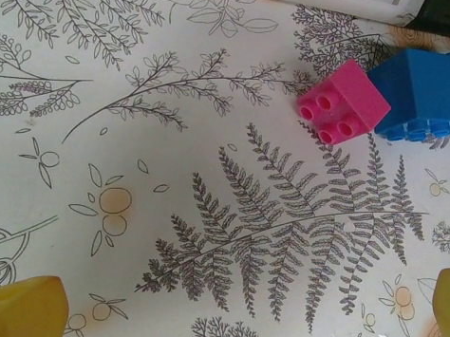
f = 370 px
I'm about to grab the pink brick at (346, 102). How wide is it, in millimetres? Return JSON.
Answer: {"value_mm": 37}
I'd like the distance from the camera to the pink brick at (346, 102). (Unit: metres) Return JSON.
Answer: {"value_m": 0.170}
